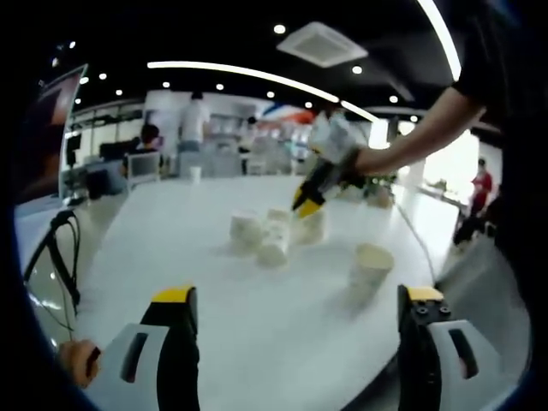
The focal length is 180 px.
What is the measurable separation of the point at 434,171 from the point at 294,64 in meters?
4.276

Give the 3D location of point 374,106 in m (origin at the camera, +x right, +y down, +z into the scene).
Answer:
(2.325, -2.946, 4.209)

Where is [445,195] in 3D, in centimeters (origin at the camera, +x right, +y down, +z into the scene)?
(271.5, -25.7, 239.1)

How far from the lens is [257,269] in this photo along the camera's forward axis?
33.3cm

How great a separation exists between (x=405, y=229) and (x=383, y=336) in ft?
1.776

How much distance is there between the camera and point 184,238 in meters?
0.387

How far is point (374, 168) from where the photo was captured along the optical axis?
0.313 meters

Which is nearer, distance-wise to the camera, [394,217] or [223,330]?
[223,330]

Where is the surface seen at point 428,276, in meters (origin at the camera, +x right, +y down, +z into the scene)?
(0.336, 0.164, 0.338)

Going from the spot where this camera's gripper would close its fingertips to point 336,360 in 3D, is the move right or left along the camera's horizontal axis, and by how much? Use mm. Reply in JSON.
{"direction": "right", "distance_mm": 58}

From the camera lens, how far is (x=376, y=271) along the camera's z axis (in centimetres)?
23.2

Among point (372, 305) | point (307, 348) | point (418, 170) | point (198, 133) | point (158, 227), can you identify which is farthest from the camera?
point (418, 170)

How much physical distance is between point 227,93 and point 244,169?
2996 mm

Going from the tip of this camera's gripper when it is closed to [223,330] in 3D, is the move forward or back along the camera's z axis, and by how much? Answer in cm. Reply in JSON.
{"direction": "forward", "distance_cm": 6.9}

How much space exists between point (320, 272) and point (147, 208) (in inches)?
24.34

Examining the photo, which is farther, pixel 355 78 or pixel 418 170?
pixel 418 170

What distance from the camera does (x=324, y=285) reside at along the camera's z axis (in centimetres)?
31.0

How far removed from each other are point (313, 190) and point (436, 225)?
2.596ft

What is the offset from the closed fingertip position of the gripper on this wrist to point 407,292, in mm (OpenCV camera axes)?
(70, -2, -40)

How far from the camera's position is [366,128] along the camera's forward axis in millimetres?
5016

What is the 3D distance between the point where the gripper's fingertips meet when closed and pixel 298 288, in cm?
19.3

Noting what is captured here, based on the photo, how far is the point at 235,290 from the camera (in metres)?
0.271

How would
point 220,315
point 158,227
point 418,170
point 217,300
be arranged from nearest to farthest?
point 220,315, point 217,300, point 158,227, point 418,170

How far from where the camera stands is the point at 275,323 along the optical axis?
8.71 inches

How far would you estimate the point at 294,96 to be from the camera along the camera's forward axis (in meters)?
4.978

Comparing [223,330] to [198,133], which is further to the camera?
[198,133]

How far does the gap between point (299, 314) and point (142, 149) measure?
2.606 metres
